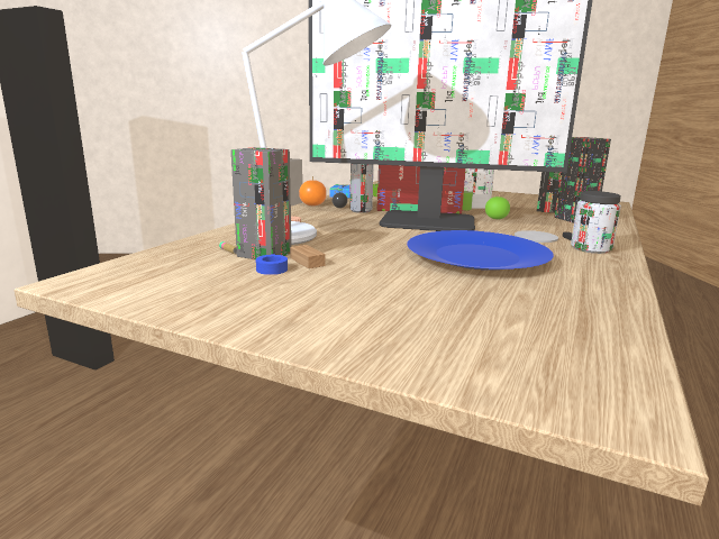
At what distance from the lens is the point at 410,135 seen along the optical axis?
3.751 ft

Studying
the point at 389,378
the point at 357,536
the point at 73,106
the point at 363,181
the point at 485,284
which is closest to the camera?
the point at 389,378

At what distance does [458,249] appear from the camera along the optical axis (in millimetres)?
957

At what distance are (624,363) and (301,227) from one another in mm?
679

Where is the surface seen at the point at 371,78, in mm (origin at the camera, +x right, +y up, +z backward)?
(27, 436, -1123)

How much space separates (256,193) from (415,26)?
0.549m

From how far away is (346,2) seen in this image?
86.1 centimetres

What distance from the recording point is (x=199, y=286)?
74.3 cm

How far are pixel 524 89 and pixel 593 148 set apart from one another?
0.251m

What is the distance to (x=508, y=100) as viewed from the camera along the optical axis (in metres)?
1.080

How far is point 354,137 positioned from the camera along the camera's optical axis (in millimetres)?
1171

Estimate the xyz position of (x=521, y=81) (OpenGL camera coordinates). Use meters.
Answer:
(0.348, 0.404, -1.063)

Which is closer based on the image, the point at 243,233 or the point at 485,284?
the point at 485,284

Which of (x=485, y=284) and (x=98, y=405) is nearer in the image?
(x=485, y=284)

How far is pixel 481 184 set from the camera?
1.366 m

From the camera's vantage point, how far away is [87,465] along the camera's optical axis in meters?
1.700

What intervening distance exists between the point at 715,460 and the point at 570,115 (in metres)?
1.523
